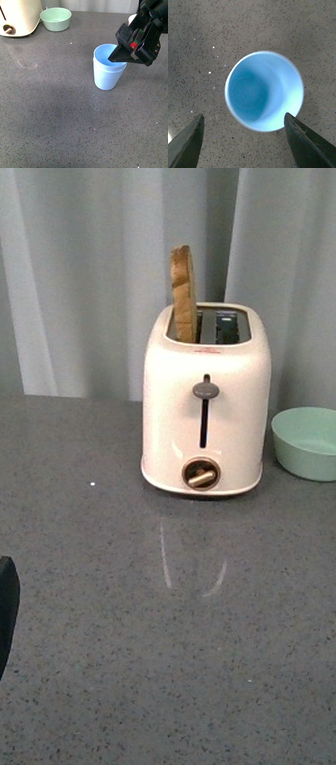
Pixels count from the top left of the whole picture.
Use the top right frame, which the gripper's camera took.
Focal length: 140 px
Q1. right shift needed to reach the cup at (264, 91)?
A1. Yes

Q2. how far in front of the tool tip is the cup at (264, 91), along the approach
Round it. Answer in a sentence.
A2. The approach-axis offset between the TCP and the cup at (264, 91) is 12 centimeters.

